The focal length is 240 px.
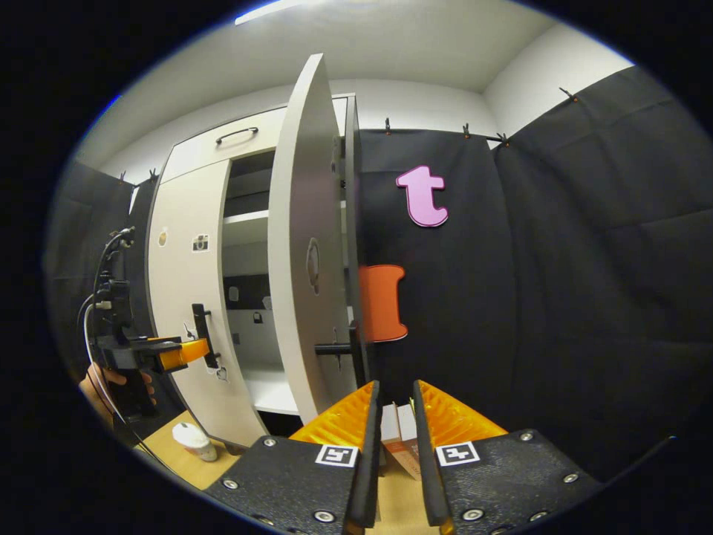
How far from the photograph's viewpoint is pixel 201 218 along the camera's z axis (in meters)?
0.397

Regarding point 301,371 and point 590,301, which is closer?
point 301,371

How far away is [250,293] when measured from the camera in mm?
778

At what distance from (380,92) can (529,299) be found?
1.832 meters

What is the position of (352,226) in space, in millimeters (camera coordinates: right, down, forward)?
(-8, -82, 412)

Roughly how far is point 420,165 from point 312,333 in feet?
3.247

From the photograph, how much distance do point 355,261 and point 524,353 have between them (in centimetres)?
89.7

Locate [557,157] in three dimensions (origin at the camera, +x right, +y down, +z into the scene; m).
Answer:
(0.699, -0.469, 0.541)

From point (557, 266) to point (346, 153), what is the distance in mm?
809

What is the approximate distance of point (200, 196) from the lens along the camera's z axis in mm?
401

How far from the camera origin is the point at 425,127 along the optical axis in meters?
1.238

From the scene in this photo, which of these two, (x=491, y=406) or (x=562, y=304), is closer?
(x=562, y=304)

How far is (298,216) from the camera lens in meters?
0.177

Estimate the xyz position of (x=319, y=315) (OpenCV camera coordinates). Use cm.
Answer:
(-3.6, 5.2, 22.3)

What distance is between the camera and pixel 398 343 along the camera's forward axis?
2.901 ft

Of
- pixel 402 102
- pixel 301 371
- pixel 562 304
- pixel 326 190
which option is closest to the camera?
pixel 301 371

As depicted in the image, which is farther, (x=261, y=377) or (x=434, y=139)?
(x=434, y=139)

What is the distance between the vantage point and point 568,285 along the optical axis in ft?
1.889

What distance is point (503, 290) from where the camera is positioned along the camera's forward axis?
2.770 feet

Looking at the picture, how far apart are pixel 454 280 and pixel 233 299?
841 mm

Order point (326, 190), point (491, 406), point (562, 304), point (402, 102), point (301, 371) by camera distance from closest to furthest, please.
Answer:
point (301, 371), point (326, 190), point (562, 304), point (491, 406), point (402, 102)

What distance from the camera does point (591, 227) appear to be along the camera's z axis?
45.7cm

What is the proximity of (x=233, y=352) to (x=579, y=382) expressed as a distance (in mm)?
1027
